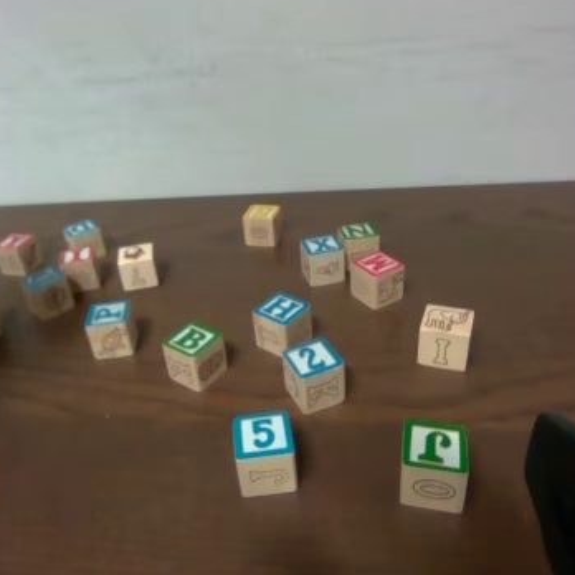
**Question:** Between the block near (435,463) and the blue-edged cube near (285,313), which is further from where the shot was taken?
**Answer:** The blue-edged cube.

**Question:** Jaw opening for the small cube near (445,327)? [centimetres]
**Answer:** 2.9 cm.

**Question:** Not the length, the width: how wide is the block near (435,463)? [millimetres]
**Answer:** 29 mm.

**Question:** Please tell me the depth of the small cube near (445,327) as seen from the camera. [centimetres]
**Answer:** 33.2 cm.

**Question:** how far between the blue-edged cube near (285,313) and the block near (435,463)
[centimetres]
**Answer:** 14.3 cm.

